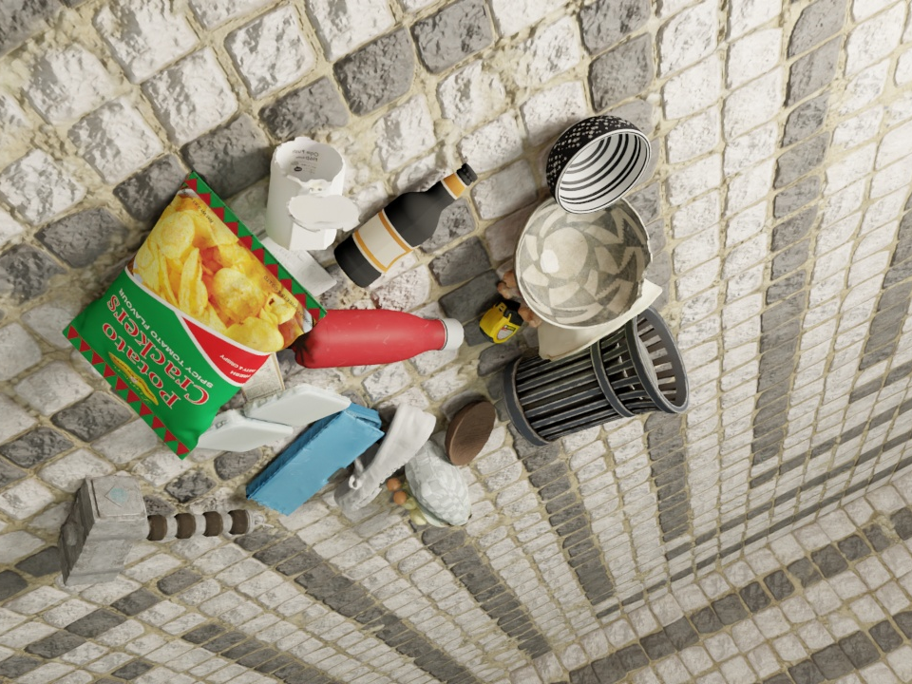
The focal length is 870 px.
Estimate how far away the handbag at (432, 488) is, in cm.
146.4
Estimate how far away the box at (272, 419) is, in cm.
114.6
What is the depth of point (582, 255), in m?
1.071
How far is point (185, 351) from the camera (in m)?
0.871
